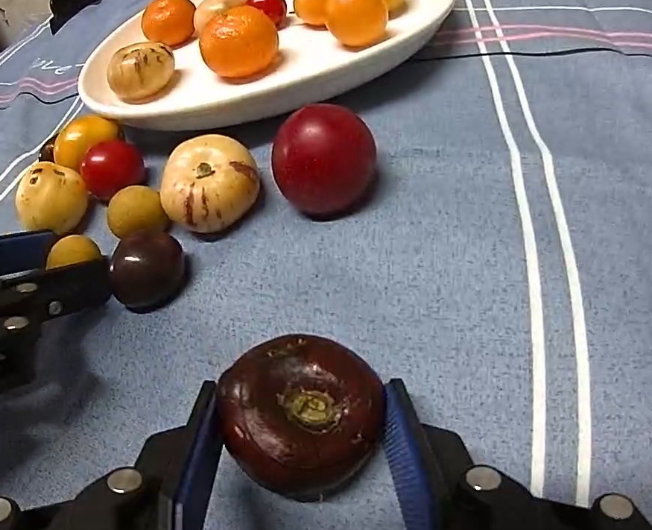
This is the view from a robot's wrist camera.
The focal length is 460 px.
distance from the surface at [579, 171] to the surface at [583, 168] - 0.003 m
the surface at [579, 171] z-depth - 0.160 m
Euclidean distance the surface at [70, 58] to the surface at [110, 76] - 0.227 m
